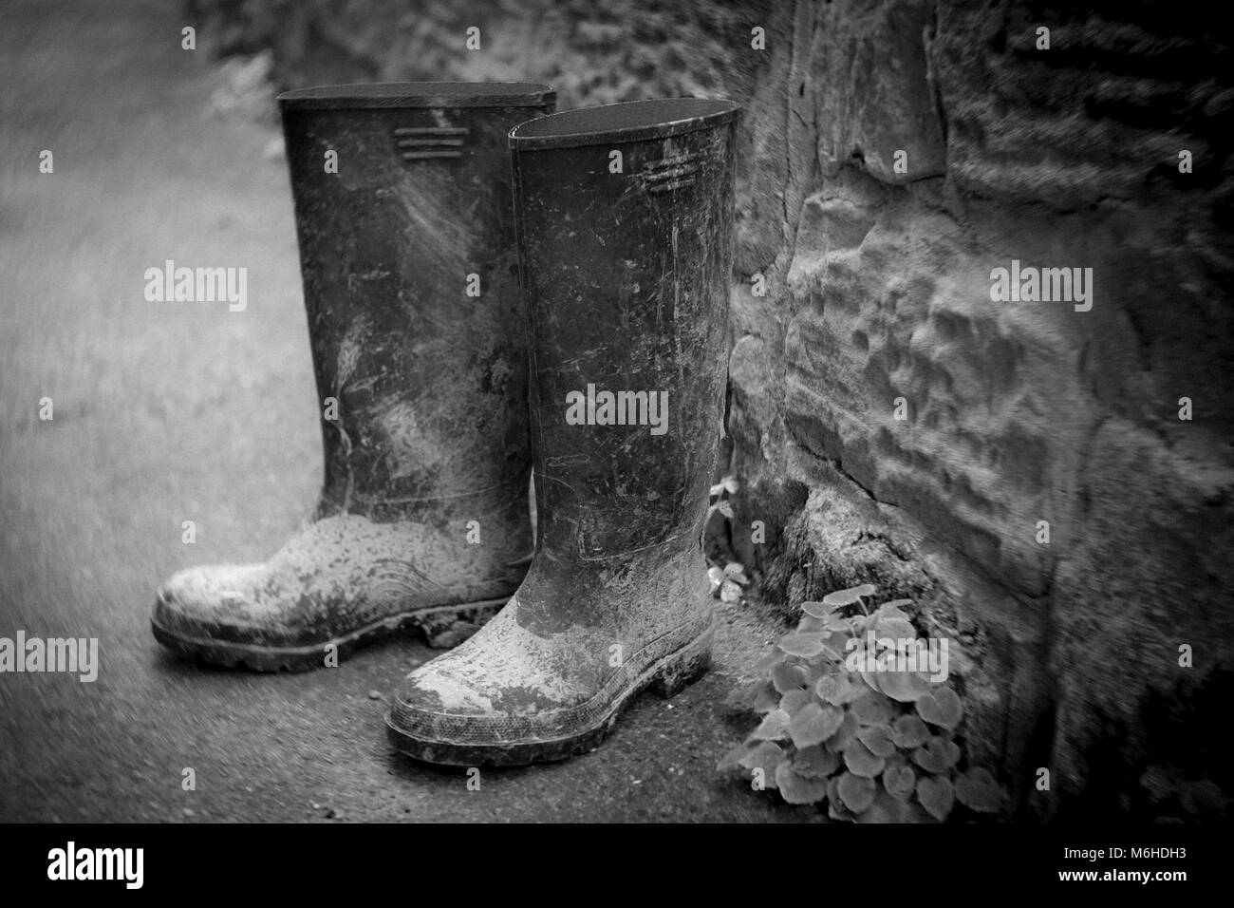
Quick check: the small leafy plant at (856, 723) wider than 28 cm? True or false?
False
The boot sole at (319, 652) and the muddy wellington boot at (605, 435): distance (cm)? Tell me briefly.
23.8 cm or so.
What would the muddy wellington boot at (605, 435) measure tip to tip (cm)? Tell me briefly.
Maybe 37.4 cm.
